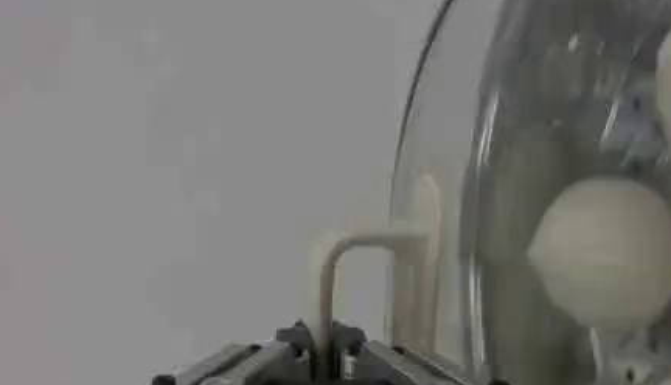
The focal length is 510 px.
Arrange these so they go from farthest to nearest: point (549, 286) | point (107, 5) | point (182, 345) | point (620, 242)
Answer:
point (182, 345) > point (107, 5) > point (549, 286) > point (620, 242)

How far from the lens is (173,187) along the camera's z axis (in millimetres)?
435

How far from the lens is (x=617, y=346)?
0.267 metres

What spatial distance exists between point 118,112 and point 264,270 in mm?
186

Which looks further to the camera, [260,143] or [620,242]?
[260,143]

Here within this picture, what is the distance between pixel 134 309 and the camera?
0.442 meters

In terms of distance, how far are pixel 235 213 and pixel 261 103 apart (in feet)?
0.322

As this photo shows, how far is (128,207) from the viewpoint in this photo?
43.1cm

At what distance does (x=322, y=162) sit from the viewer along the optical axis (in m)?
0.448

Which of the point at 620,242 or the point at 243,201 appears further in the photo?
the point at 243,201

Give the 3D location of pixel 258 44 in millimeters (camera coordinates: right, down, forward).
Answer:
(-66, -125, 431)

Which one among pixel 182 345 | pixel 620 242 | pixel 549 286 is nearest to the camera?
pixel 620 242

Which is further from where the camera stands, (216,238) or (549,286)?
(216,238)

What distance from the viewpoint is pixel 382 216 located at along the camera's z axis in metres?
0.460

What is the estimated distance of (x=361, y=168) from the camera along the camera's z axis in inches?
17.83

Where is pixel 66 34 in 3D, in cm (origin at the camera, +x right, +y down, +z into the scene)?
(-22.4, -13.1, 41.0)

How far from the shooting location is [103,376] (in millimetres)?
445

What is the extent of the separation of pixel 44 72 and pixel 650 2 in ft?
1.376

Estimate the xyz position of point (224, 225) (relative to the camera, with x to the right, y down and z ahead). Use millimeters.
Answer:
(-98, 29, 444)

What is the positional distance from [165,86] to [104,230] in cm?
13.6

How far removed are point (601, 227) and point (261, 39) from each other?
30.0 centimetres

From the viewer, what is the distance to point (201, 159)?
435mm

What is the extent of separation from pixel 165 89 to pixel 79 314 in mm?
214
